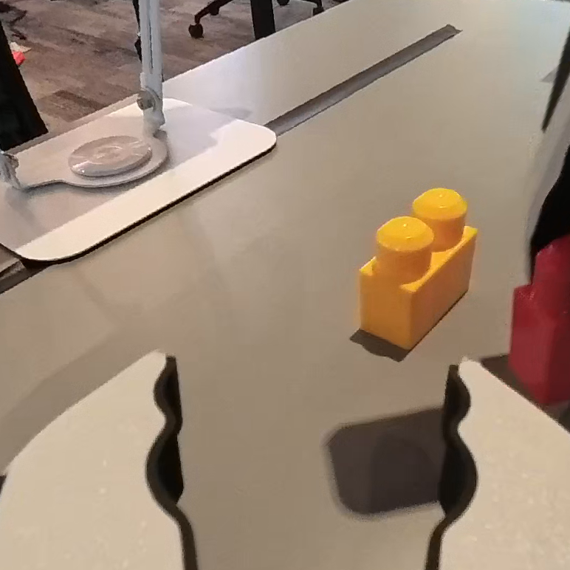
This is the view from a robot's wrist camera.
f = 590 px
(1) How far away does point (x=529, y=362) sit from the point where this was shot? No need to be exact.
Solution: 9 inches.
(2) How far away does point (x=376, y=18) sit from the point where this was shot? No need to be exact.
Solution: 30 inches.
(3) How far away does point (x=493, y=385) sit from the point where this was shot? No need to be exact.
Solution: 4 inches.
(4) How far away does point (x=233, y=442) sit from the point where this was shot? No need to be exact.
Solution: 10 inches.
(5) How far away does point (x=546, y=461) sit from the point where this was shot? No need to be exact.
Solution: 4 inches.
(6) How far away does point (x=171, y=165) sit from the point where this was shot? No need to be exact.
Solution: 19 inches.
